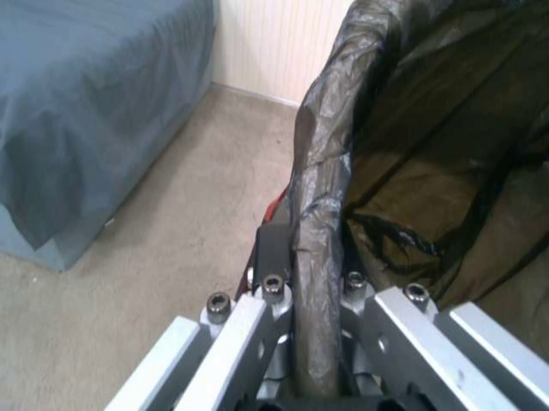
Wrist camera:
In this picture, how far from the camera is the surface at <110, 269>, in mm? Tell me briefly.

583 millimetres from the camera.

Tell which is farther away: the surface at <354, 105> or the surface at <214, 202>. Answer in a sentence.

The surface at <214, 202> lies farther out.

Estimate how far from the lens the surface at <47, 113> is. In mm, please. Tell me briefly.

392 millimetres.

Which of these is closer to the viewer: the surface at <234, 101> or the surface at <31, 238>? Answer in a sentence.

The surface at <31, 238> is nearer.

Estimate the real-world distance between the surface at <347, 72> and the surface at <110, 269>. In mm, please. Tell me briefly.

About 607 millimetres.

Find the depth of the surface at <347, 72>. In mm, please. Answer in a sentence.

Its depth is about 121 millimetres.

